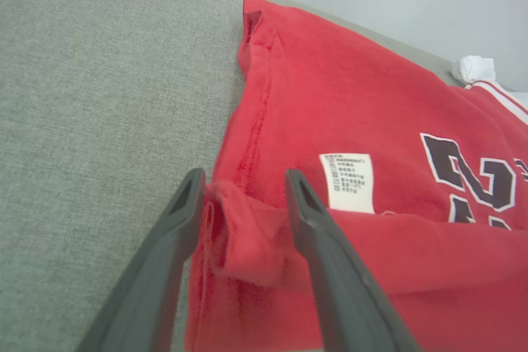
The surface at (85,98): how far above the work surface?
It's 0.0 cm up.

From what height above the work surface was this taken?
It's 12.4 cm up.

